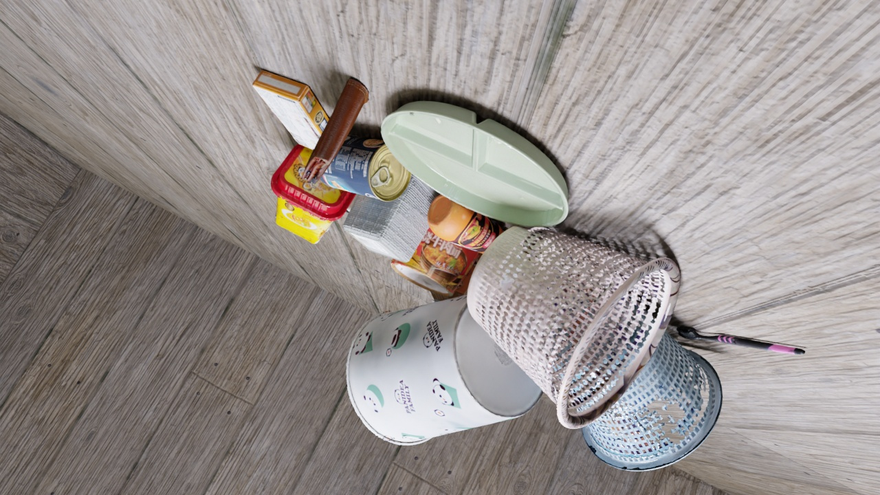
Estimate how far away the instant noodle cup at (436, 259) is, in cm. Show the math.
Edge pixels: (393, 259), (465, 292)
Actual size ≈ 12.4 cm
Apparent size = √((465 − 393)² + (292 − 259)²) = 79 px
Focal length ≈ 630 px
Depth = focal length × actual size / apparent size = 630 × 12.4 / 79 = 98.9 cm
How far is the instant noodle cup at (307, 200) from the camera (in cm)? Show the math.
Edge pixels: (282, 162), (340, 218)
Actual size ≈ 12.3 cm
Apparent size = √((340 − 282)² + (218 − 162)²) = 81 px
Depth = focal length × actual size / apparent size = 630 × 12.3 / 81 = 95.7 cm
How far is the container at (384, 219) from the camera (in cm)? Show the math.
Edge pixels: (414, 177), (376, 253)
Actual size ≈ 11.8 cm
Apparent size = √((414 − 376)² + (253 − 177)²) = 85 px
Depth = focal length × actual size / apparent size = 630 × 11.8 / 85 = 87.5 cm
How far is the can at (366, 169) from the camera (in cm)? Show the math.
Edge pixels: (334, 158), (410, 177)
Actual size ≈ 10.3 cm
Apparent size = √((410 − 334)² + (177 − 158)²) = 78 px
Depth = focal length × actual size / apparent size = 630 × 10.3 / 78 = 83.2 cm
